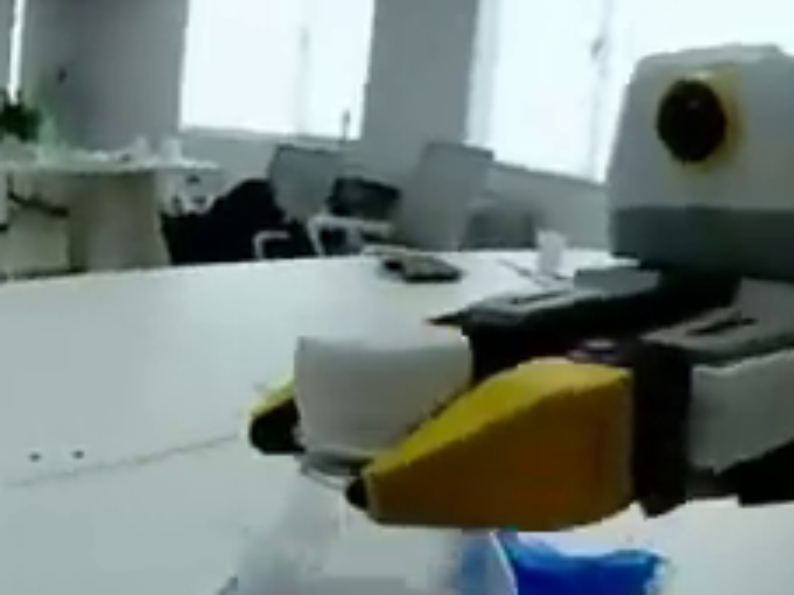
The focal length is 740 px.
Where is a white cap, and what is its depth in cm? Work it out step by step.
Pixel: (365, 390)
Endpoints: (299, 400), (466, 385)
Size in the image = sqrt((466 - 299)^2 + (400 - 385)^2) = 168 px
Real size ≈ 2.9 cm
Depth = focal length * real size / size in the image = 740 * 2.9 / 168 = 12.8 cm
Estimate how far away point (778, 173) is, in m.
0.155
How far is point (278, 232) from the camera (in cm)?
277.0
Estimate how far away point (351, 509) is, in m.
0.127
